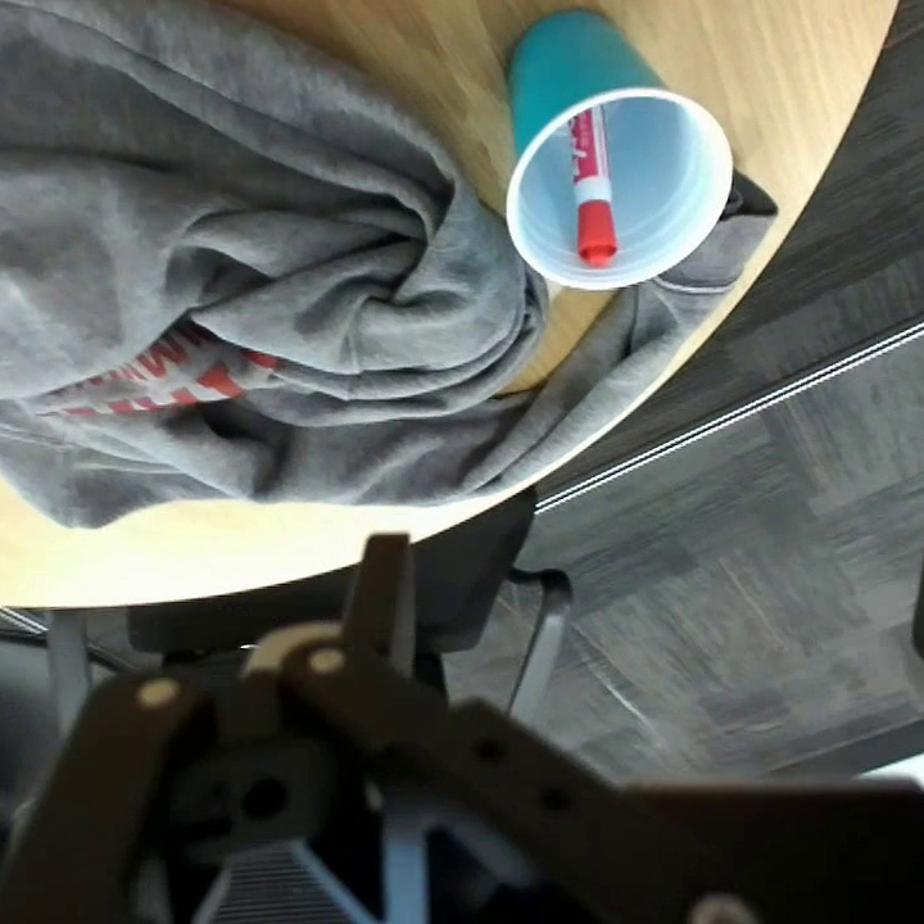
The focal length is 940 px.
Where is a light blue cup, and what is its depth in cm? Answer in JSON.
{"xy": [583, 68], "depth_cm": 39.5}
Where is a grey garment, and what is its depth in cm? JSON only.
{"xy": [69, 213], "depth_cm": 43.4}
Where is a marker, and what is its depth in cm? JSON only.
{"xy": [588, 143], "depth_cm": 43.0}
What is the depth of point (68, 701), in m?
1.086
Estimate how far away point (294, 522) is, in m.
0.701
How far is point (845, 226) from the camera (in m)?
1.484
